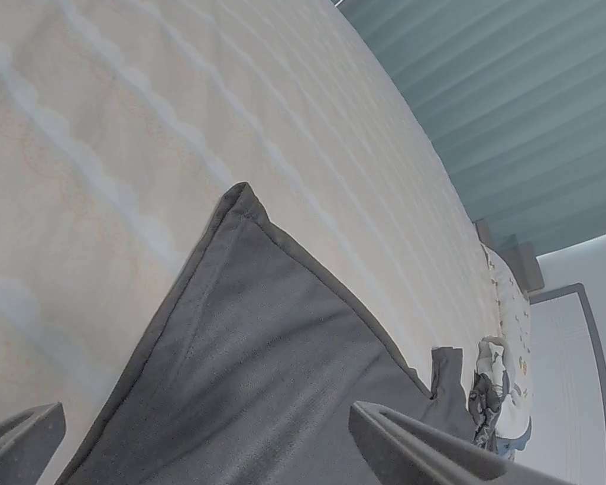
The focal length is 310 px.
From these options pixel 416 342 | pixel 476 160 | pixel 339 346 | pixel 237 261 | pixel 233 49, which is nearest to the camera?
pixel 237 261

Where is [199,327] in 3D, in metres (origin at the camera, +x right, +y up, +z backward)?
(-0.053, -0.046, -0.153)

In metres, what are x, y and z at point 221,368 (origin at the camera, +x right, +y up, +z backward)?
(-0.041, -0.068, -0.154)

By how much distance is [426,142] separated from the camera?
1121 millimetres

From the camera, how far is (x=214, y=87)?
24.1cm

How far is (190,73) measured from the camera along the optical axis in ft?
0.731

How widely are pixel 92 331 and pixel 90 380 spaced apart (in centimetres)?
2.2

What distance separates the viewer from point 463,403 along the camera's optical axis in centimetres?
49.4

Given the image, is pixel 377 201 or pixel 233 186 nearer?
pixel 233 186

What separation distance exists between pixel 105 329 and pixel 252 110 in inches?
9.01

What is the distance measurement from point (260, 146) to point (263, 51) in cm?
17.2

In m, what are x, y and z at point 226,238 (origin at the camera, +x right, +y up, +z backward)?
(-0.047, 0.003, -0.189)

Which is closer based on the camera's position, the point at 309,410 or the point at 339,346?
the point at 309,410

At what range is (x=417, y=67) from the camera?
130.4 centimetres

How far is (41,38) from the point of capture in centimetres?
12.6

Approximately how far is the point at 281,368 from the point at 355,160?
0.320 metres

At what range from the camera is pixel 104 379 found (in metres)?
0.109

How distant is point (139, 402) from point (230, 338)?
6.2 cm

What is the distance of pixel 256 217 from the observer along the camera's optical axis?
8.49 inches

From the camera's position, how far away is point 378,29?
1.239m

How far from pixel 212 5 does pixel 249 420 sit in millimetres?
412

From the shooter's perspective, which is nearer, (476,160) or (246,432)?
(246,432)

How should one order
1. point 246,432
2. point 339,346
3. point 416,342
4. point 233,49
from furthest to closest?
point 416,342 → point 233,49 → point 339,346 → point 246,432
